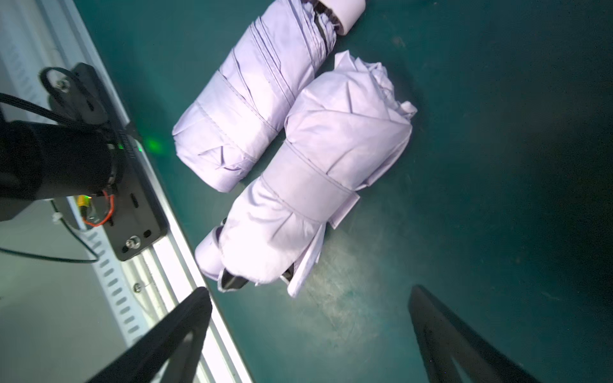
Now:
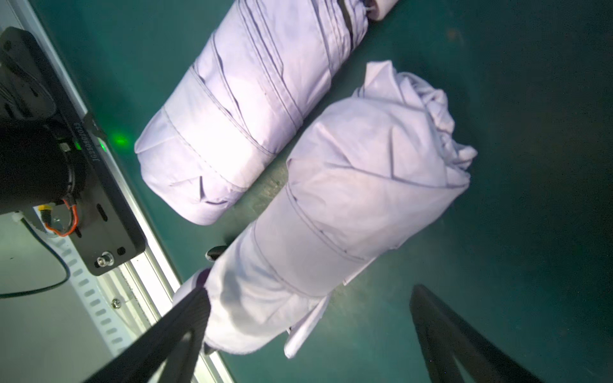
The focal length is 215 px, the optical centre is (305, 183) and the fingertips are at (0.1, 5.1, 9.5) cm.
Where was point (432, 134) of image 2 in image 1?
[375, 86]
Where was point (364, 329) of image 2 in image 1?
[358, 281]
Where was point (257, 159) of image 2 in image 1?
[263, 132]
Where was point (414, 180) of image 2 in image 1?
[366, 114]
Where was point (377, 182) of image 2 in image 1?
[342, 116]
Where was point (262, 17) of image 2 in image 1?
[266, 34]
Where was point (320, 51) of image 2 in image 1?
[305, 53]
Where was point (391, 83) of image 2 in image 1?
[349, 61]
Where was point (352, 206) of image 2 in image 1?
[328, 135]
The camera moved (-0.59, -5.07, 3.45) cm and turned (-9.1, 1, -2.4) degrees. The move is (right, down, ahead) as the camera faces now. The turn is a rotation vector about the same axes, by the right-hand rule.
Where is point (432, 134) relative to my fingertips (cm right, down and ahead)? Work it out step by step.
In image 1: (375, 86)
Lens distortion: small, but non-square pixels can throw off triangulation
Estimated depth ≈ 7.8 cm
Right of the camera = (x - centre x) * depth / focal length = (432 - 305) * 7.8 / 215 = 4.6 cm
Down from the camera = (y - centre y) * depth / focal length = (134 - 183) * 7.8 / 215 = -1.8 cm
From the fingertips = (right, down, depth) - fingertips = (4.6, -1.8, 7.8) - (0.1, 5.1, 9.5) = (4.5, -6.9, -1.7) cm
Would the fingertips close on that exact spot? no
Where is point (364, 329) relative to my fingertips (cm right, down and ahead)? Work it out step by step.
In image 1: (358, 281)
Lens distortion: small
Without the rotation = (358, 281) rotated by (9.1, -1, 2.4) degrees = (348, 244)
Parallax in y = 244 - 329 = -85 px
Pixels from centre = 244 - 183 = 61 px
Depth = (focal length * move down - pixels from centre * move ahead) / parallax = (215 * (-5.07) - 61 * 3.45) / (-85) = (-1090.05 - 210.45) / (-85) = -1300.5 / (-85) = 15.3 cm
Right of the camera ≈ 4.2 cm
Down from the camera ≈ 9.7 cm
From the fingertips = (right, down, depth) - fingertips = (4.2, 9.7, 15.3) - (0.1, 5.1, 9.5) = (4.1, 4.6, 5.8) cm
Would the fingertips close on that exact spot? no
